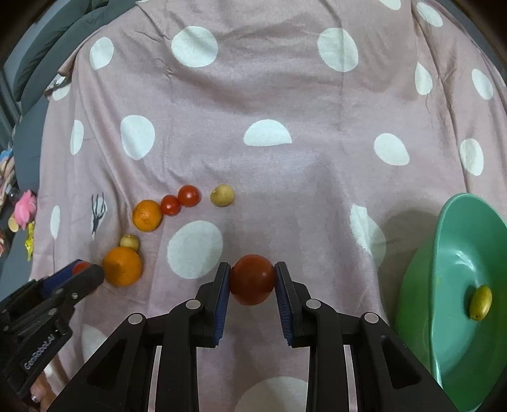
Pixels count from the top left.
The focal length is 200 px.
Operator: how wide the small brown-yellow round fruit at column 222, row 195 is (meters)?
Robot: 0.027m
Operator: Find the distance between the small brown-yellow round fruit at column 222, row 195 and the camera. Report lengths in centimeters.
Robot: 21.7cm
